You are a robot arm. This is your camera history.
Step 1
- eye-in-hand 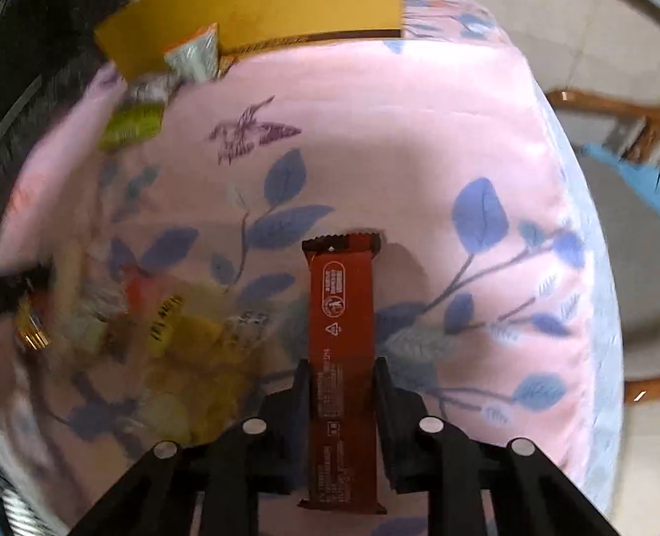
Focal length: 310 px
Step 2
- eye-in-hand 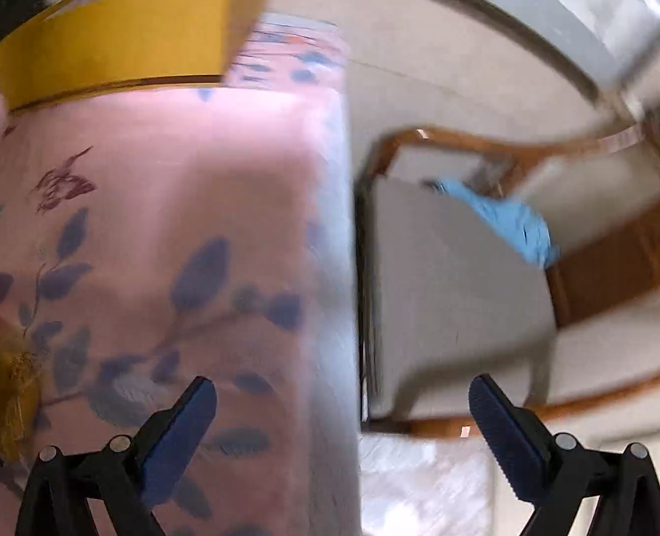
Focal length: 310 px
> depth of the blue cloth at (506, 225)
~0.625 meters
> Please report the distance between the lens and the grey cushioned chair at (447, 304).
~0.499 meters
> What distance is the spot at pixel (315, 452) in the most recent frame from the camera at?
~0.140 meters
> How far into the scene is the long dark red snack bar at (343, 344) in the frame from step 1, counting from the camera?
~0.109 meters
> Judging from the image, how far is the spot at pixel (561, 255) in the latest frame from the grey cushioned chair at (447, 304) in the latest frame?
~0.377 meters
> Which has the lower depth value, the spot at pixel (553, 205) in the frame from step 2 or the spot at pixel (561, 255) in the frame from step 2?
the spot at pixel (561, 255) in the frame from step 2
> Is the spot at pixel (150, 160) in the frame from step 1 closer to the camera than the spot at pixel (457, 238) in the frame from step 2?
yes
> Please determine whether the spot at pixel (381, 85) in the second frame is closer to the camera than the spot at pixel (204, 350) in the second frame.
no
